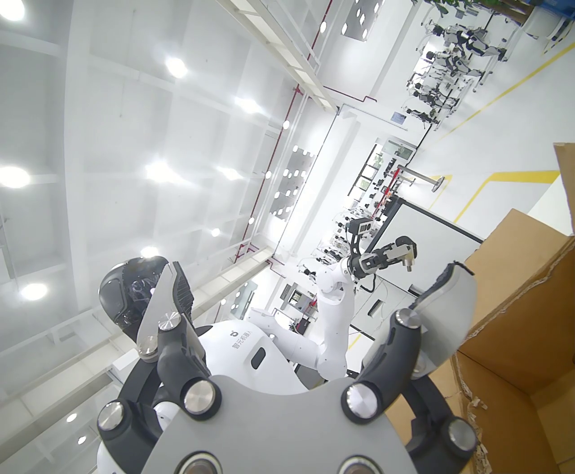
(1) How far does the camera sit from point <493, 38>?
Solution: 3.45m.
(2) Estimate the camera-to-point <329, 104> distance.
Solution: Looks like 5.11m.
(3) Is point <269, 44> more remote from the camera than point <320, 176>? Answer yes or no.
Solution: no
